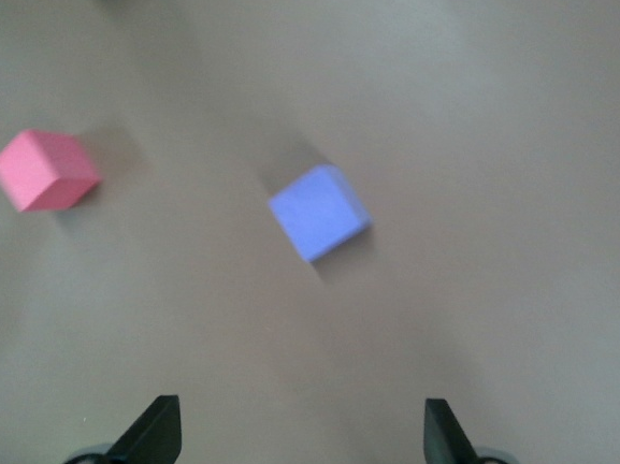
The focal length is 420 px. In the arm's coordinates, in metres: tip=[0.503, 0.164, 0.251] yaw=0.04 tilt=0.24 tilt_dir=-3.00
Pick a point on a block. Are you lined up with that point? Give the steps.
Block: at (45, 171)
Where the gripper would land: (381, 279)
Error right in the picture ≈ -0.337 m
Error up in the picture ≈ 0.114 m
Picture right, in the arm's axes = (cos(yaw), sin(yaw)) = (cos(0.04), sin(0.04)) = (0.999, 0.040)
Picture up, in the arm's axes = (-sin(yaw), cos(yaw)) = (-0.040, 0.999)
Move = error right × picture right + error up × picture up = -0.337 × (0.999, 0.040) + 0.114 × (-0.040, 0.999) = (-0.341, 0.100) m
Goal = tip + move = (0.503, 0.164) + (-0.341, 0.100) = (0.162, 0.264) m
Length of the move = √((-0.341)² + 0.100²) = 0.355 m
Lined up (within 0.02 m)? 0.355 ≥ 0.02, so no
